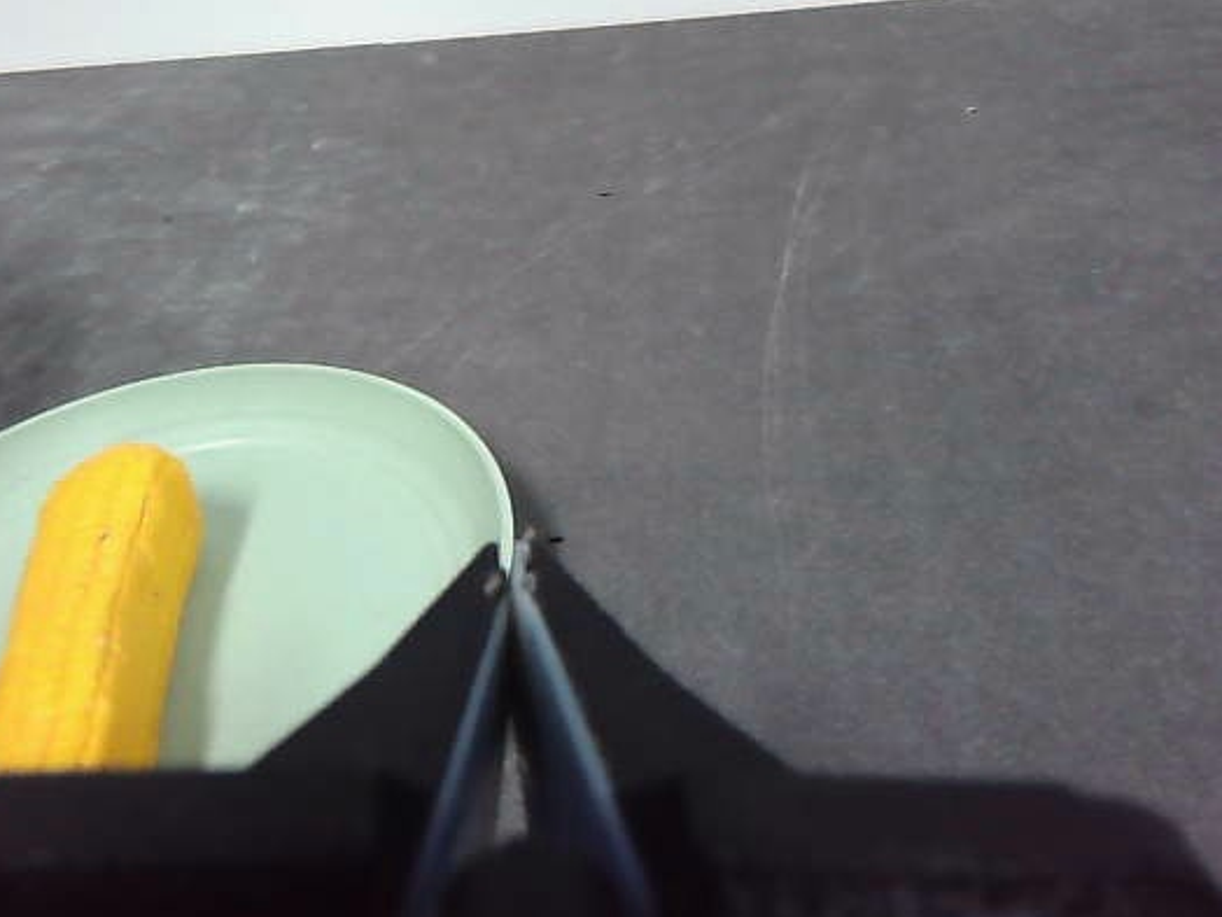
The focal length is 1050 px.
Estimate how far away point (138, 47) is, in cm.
82.1
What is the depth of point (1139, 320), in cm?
37.7
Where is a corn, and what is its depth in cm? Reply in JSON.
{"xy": [87, 661], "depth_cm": 24.2}
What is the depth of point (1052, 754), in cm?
23.9
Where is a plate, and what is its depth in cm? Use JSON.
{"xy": [350, 495], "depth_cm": 33.3}
